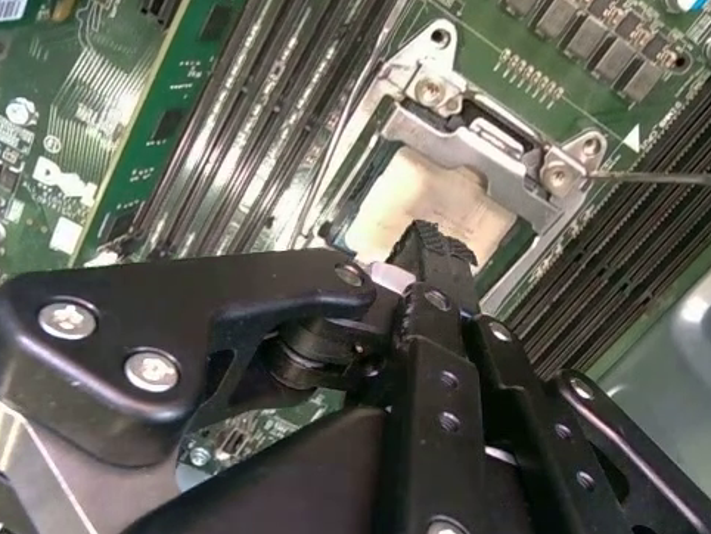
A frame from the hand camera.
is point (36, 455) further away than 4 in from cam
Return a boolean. False
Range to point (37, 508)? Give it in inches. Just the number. 2.6
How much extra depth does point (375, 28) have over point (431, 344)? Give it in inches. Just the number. 2.5
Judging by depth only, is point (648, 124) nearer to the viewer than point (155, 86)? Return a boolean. False
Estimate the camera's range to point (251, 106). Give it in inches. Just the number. 6.8
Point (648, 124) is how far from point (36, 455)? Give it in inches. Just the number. 6.9
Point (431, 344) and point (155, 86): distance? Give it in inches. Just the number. 3.7
